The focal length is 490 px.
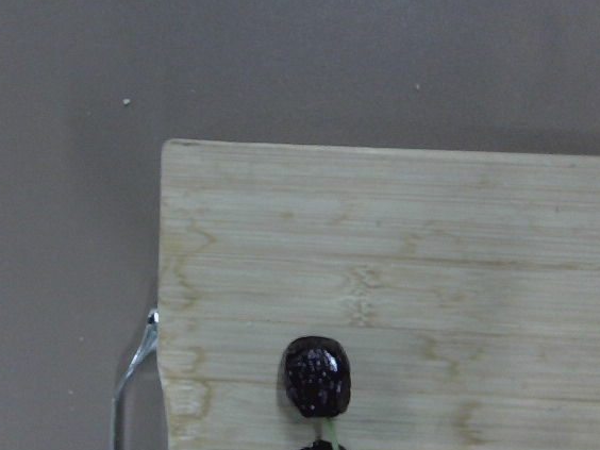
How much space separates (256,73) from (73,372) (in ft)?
0.459

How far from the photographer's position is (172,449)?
18.3 centimetres

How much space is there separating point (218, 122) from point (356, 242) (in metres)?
0.070

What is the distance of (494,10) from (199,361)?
17.1 centimetres

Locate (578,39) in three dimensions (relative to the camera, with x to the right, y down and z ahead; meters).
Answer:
(0.105, -0.070, 0.185)

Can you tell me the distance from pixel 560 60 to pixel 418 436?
150 mm

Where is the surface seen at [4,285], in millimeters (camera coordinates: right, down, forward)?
(-119, 24, 196)

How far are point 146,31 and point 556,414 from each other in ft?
0.691

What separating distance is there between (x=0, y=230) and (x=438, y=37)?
0.613ft

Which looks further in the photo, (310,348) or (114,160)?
(114,160)

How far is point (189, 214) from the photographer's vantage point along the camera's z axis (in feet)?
0.580

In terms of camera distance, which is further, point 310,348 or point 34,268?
point 34,268

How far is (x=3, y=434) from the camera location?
200 millimetres

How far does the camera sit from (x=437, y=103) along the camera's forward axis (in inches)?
7.39

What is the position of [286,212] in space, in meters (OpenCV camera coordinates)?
(-0.005, -0.005, 0.176)

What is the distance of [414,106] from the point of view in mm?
188

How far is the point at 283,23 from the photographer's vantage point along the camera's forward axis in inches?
7.32

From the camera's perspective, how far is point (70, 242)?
0.194 meters

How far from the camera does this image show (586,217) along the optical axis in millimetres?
178

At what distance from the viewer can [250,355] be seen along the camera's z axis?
180mm
